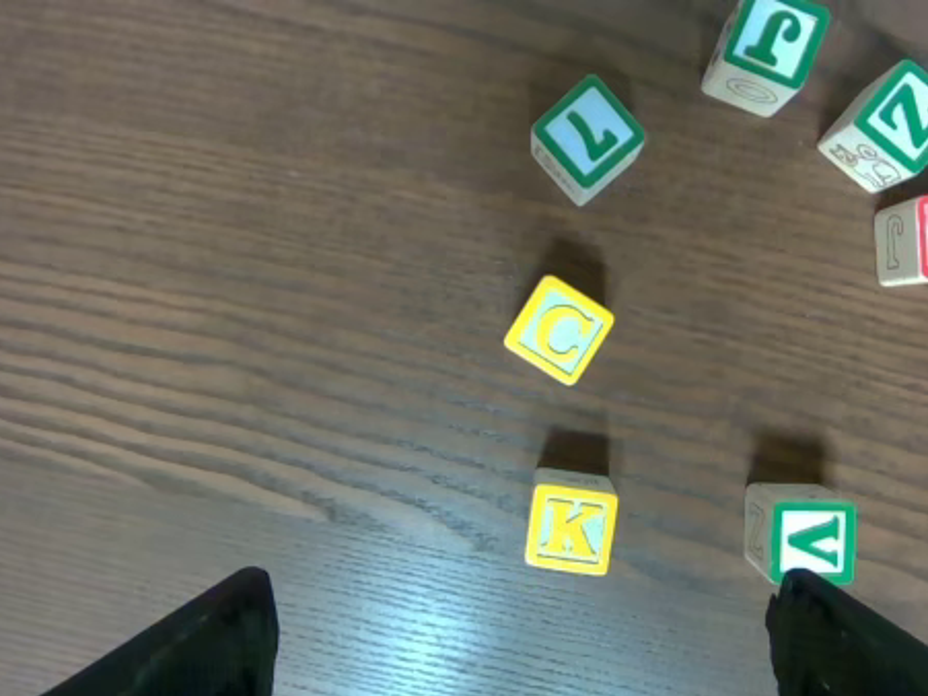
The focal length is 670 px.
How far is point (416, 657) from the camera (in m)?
0.274
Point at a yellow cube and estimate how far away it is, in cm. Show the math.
Pixel: (564, 322)
Edges: (523, 307), (594, 353)
Span in the image = √((594 - 523)² + (353 - 307)²) = 85 px
True span ≈ 3.0 cm
Depth = focal length × true span / span in the image = 670 × 3.0 / 85 = 23.6 cm
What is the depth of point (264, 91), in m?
0.265
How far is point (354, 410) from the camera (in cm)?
27.0
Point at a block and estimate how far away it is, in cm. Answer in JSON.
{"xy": [885, 141], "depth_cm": 23.1}
